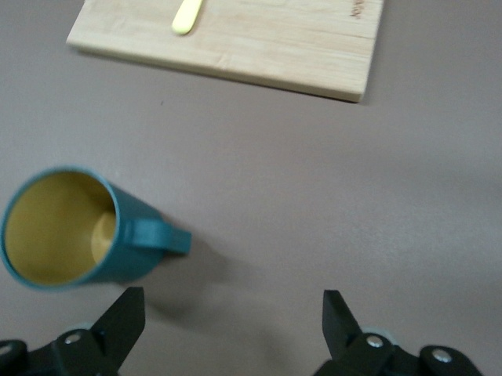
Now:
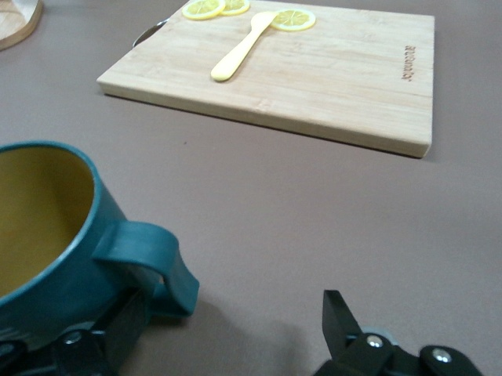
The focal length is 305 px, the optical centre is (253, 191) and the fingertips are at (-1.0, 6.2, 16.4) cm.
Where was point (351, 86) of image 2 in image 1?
[302, 30]
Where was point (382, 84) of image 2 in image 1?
[331, 26]
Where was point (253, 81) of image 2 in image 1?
[213, 31]
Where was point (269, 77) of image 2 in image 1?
[227, 25]
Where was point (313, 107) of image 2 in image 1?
[267, 60]
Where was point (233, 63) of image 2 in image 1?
[191, 11]
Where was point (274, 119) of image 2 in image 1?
[233, 74]
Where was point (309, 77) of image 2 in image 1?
[264, 21]
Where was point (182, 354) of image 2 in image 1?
[187, 273]
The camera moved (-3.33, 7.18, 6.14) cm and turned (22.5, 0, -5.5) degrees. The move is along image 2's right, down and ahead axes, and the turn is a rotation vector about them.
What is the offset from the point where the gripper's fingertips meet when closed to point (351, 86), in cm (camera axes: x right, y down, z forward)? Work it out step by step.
In image 1: (302, 30)
Lens distortion: small
With the camera's turn undone = (302, 30) rotated by (-22.5, 0, 5.5) degrees = (305, 167)
Disparity in y = 167 − 86 = 81 px
Pixels from centre = 167 − 191 = -24 px
Depth = (focal length × move down − pixels from centre × move ahead) / disparity = (305 × 7.18 − (-24) × 6.14) / 81 = (2189.9 − (-147.36)) / 81 = 2337.26 / 81 = 28.9 cm
Right of the camera = (x − centre x) × depth / focal length = (351 − 253) × 28.9 / 305 = 9.3 cm
Down from the camera = (y − centre y) × depth / focal length = (86 − 191) × 28.9 / 305 = -9.9 cm
Offset = (right, down, depth) − fingertips = (9.3, -9.9, 28.9) − (-1.0, 6.2, 16.4) = (10.3, -16.1, 12.5) cm
Between the fingers? no
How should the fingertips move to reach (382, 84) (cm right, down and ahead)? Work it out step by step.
In image 1: (331, 26)
Lens distortion: small
With the camera's turn undone = (331, 26) rotated by (-22.5, 0, 5.5) degrees = (331, 166)
Disparity in y = 166 − 84 = 82 px
Pixels from centre = 166 − 191 = -25 px
Depth = (focal length × move down − pixels from centre × move ahead) / disparity = (305 × 7.18 − (-25) × 6.14) / 82 = (2189.9 − (-153.5)) / 82 = 2343.4 / 82 = 28.6 cm
Right of the camera ≈ 12.2 cm
Down from the camera ≈ -10.1 cm
Offset = (right, down, depth) − fingertips = (12.2, -10.1, 28.6) − (-1.0, 6.2, 16.4) = (13.2, -16.3, 12.2) cm
Between the fingers? no
